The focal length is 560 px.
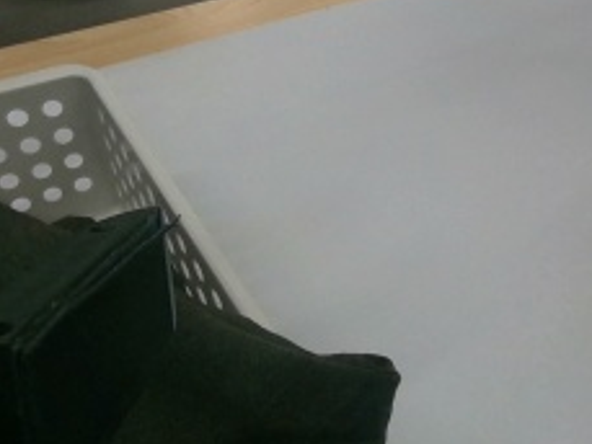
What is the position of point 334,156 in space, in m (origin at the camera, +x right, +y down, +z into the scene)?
(0.025, -0.042, 0.355)

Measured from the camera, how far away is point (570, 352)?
0.257 metres

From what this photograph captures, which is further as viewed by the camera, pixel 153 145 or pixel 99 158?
pixel 153 145

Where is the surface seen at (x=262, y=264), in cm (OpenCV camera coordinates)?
(-1.6, 2.2, 29.9)

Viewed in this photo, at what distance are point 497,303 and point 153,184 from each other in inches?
6.86

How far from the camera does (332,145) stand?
0.361 m

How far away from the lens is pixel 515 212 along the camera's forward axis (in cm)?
31.8

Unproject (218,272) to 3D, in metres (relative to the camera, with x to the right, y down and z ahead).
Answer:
(-0.025, 0.016, 0.192)

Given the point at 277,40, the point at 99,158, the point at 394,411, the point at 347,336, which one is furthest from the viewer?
the point at 277,40

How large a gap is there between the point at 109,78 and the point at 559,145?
0.316 metres

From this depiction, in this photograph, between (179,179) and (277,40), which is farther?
(277,40)

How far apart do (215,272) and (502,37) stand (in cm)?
36.9

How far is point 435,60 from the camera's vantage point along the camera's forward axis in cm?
42.5

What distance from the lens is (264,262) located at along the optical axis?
0.301 meters

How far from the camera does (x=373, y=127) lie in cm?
37.2

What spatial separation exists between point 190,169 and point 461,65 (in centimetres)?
22.4

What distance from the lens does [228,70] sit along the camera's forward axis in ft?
1.371

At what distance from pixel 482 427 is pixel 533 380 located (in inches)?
1.38

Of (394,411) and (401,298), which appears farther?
(401,298)

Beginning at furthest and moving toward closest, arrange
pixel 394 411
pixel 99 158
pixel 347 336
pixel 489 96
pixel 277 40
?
pixel 277 40 → pixel 489 96 → pixel 99 158 → pixel 347 336 → pixel 394 411

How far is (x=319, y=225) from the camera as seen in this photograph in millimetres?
316

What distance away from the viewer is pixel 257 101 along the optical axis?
39.2 centimetres

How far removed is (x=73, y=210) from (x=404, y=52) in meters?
0.267
